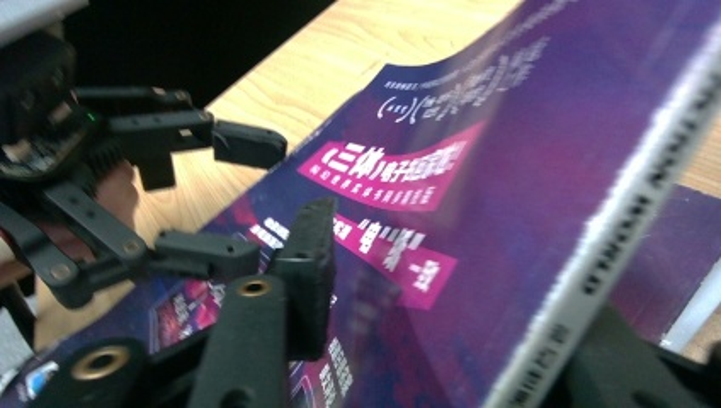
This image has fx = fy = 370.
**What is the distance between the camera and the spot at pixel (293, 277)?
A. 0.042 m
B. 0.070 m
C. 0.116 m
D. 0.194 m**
B.

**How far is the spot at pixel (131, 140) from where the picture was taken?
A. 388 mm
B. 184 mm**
B.

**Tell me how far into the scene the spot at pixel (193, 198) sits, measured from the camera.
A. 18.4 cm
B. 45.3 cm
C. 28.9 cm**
C.

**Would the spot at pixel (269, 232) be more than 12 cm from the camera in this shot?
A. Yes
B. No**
A.

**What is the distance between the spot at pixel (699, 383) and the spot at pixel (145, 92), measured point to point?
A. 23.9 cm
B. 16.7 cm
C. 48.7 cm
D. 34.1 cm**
A.

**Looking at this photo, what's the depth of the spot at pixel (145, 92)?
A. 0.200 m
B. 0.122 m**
A.

